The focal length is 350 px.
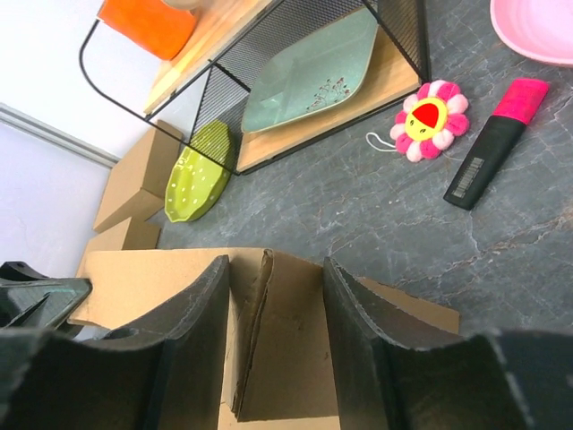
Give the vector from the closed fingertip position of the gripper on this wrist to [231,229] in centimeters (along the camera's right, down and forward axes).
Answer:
(-7.4, -0.1, 35.0)

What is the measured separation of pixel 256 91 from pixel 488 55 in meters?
0.312

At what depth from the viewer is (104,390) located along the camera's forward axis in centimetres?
4.3

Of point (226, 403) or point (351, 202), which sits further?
point (351, 202)

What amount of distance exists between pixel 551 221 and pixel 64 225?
91.3 centimetres

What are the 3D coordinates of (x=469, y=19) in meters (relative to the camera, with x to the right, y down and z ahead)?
(0.178, -0.190, 0.334)

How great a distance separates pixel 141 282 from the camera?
0.217 m

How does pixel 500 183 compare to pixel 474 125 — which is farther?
pixel 474 125

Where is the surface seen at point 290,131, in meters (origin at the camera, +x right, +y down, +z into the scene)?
(0.007, -0.110, 0.455)

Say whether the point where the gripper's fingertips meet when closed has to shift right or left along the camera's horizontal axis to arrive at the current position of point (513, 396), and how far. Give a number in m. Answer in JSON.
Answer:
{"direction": "right", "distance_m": 0.022}

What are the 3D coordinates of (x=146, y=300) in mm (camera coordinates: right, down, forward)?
(-81, 50, 204)

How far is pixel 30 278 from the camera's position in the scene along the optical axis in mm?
333

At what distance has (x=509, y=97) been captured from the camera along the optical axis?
260mm

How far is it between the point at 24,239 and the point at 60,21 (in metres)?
0.462

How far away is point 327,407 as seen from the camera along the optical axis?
14.1cm

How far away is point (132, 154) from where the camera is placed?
80.8 cm

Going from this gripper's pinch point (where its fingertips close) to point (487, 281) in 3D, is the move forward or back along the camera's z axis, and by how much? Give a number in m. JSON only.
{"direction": "forward", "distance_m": 0.091}

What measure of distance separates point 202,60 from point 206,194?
0.264 meters

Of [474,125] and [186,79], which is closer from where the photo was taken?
[474,125]

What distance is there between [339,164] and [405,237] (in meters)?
0.126

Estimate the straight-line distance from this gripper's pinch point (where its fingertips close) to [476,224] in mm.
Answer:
183

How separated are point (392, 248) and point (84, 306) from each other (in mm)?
267

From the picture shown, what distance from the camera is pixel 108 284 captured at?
0.851 feet

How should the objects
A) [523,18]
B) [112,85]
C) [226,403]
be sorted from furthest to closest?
[112,85], [523,18], [226,403]

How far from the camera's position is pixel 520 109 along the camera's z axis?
25.1cm

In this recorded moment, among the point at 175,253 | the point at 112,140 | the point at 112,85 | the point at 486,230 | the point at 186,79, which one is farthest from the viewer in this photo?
the point at 112,140

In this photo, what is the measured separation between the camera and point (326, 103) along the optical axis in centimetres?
40.3
